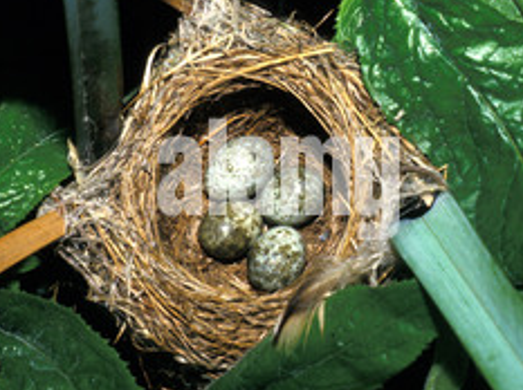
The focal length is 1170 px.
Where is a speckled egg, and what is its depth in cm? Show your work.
Location: (239, 169)
Edge pixels: (207, 193), (270, 146)
Size in pixels = sqrt((270 - 207)**2 + (193 - 146)**2) = 79 px
Real size ~ 2.2 cm
Depth = focal length * real size / size in pixels = 1170 * 2.2 / 79 = 32.6 cm
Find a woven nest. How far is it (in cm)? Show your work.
Location: (182, 104)
Edge pixels: (133, 337), (295, 23)
Size in pixels = sqrt((295 - 133)**2 + (337 - 23)**2) = 353 px
Real size ~ 8.3 cm
Depth = focal length * real size / size in pixels = 1170 * 8.3 / 353 = 27.5 cm
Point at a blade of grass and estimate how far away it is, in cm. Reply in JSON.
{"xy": [521, 361], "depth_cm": 22.6}
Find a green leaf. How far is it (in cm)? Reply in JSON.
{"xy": [468, 95], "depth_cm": 25.7}
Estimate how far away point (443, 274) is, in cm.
23.8
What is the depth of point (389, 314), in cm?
24.6
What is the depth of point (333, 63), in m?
0.28
